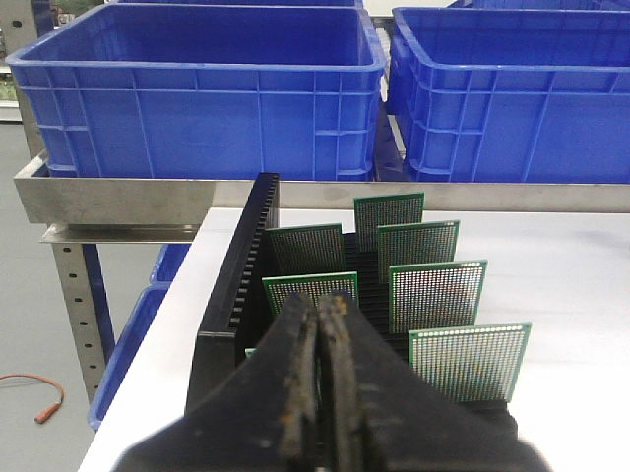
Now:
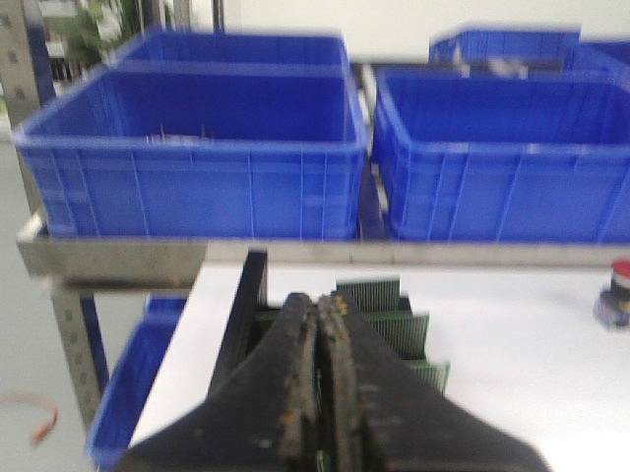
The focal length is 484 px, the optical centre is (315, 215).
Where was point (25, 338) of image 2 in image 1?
[32, 316]
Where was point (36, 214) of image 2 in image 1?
[37, 157]
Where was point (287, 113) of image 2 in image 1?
[298, 61]
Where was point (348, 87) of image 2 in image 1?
[363, 20]
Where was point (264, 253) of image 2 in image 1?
[274, 174]
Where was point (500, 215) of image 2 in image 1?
[528, 149]
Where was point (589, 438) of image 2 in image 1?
out of view
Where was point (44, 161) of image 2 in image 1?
[41, 87]
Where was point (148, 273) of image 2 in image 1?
[152, 216]
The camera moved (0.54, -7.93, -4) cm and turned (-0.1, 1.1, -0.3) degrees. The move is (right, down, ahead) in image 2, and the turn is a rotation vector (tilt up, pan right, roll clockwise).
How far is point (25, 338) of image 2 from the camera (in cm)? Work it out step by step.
Same point in image 1: (32, 316)
Lens distortion: small
With the camera's turn undone = (32, 316) rotated by (0.1, -1.1, 0.3) degrees = (19, 315)
Shift in y = 315 − 338 = -23 px
Pixels from centre = 315 − 215 = 100 px
Depth = (focal length × move down − pixels from centre × move ahead) / shift = (484 × (-7.93) − 100 × (-4)) / (-23) = (-3838.12 − (-400)) / (-23) = -3438.12 / (-23) = 149.5 cm
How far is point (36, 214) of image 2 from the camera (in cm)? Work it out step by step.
Same point in image 1: (37, 157)
Lens distortion: small
With the camera's turn undone = (37, 157) rotated by (0.1, -1.1, 0.3) degrees = (25, 154)
Shift in y = 154 − 214 = -60 px
Pixels from centre = 154 − 215 = -61 px
Depth = (focal length × move down − pixels from centre × move ahead) / shift = (484 × (-7.93) − (-61) × (-4)) / (-60) = (-3838.12 − 244) / (-60) = -4082.12 / (-60) = 68.0 cm
